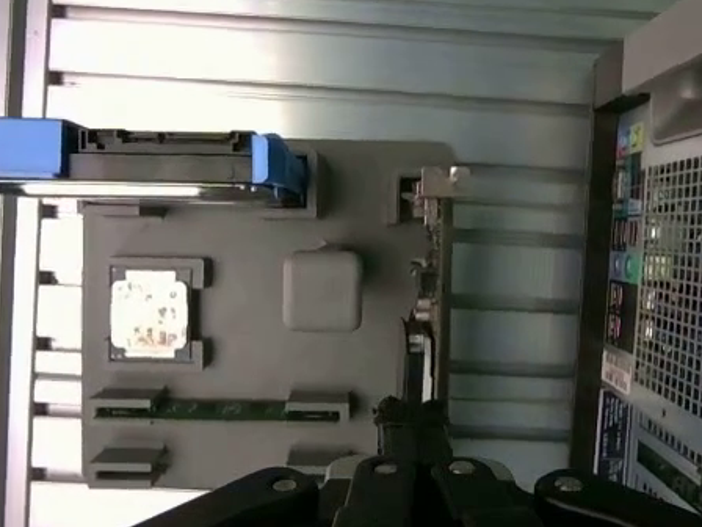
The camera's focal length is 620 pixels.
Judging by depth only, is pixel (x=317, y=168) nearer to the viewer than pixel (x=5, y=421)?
yes

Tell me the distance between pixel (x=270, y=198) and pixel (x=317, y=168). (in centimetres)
8.2 centimeters

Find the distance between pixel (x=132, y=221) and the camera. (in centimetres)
36.7 centimeters

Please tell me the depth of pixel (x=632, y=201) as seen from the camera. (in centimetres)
32.6 centimeters

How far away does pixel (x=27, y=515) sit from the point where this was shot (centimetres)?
39.1 centimeters

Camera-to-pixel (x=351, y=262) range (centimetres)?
22.7 centimeters

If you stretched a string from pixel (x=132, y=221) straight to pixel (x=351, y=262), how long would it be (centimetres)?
19.2 centimeters

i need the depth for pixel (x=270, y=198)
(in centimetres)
24.9 centimeters

